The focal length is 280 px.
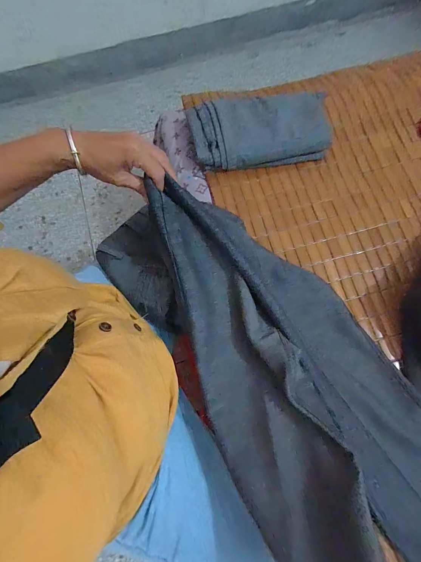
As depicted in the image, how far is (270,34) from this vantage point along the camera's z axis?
1.363m

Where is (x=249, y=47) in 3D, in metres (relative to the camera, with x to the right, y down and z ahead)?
(0.190, -1.141, 1.373)

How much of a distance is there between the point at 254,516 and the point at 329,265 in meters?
0.413

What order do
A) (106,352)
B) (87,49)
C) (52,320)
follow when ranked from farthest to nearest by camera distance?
(87,49)
(106,352)
(52,320)

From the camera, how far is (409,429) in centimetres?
44.9

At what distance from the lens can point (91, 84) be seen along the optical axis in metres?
1.276

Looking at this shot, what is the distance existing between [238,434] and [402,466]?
0.952 ft

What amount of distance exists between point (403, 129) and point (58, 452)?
0.817 meters

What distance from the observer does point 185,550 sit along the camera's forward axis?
1.190 ft

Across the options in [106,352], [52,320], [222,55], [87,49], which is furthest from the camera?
[222,55]

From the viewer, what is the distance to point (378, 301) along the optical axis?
20.57 inches

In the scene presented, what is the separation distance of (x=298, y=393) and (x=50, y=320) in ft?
0.980

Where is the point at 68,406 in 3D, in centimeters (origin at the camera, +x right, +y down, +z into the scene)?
(-10.7, 9.5, 21.2)

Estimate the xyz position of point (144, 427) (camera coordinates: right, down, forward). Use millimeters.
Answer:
(-71, 157, 299)

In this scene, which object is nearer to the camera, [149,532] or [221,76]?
[149,532]

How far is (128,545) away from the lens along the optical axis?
355 millimetres

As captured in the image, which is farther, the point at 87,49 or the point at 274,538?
the point at 87,49

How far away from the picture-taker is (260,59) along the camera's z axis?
141.9 cm

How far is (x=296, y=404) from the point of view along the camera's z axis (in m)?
0.348

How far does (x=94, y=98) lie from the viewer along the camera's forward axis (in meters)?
1.321

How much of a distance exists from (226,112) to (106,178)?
35.4 centimetres

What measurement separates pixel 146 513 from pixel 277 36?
1.859 meters

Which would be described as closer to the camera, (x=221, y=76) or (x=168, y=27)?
(x=168, y=27)
